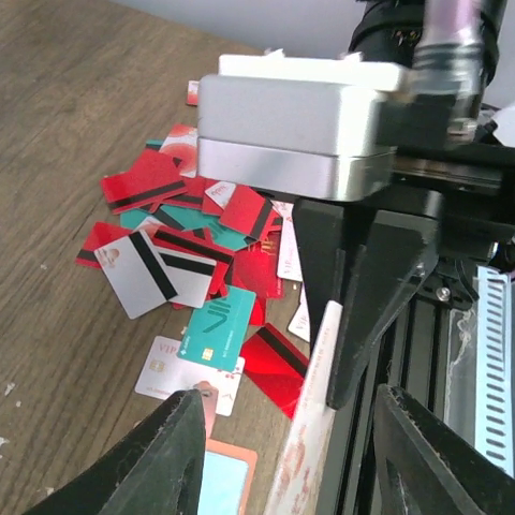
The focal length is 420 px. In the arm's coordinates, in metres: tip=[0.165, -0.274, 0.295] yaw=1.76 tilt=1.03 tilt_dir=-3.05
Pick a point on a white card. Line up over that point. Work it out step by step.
White card: at (167, 374)
Where the gripper would land: (229, 503)
Gap right in the picture ≈ -0.062 m
Gap up in the picture ≈ 0.098 m
Picture right, in the arm's axes = (cos(yaw), sin(yaw)) = (cos(1.76), sin(1.76)) = (-0.188, 0.982)
Picture up, in the arm's axes = (-sin(yaw), cos(yaw)) = (-0.982, -0.188)
Move = gap right × picture right + gap up × picture up = -0.062 × (-0.188, 0.982) + 0.098 × (-0.982, -0.188) = (-0.085, -0.079) m
New position = tip + move = (0.165, -0.274) + (-0.085, -0.079) = (0.080, -0.353) m
Distance to move = √((-0.085)² + (-0.079)²) = 0.116 m
Lined up already (within 0.02 m)? 0.116 ≥ 0.02, so no
